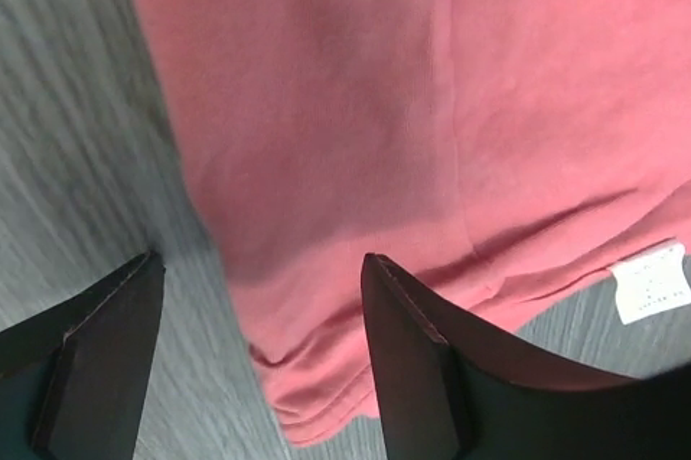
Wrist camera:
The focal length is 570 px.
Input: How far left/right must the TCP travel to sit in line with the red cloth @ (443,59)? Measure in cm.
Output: 4.5 cm to the right
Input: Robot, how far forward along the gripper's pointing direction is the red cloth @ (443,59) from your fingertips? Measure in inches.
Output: 1.2 in
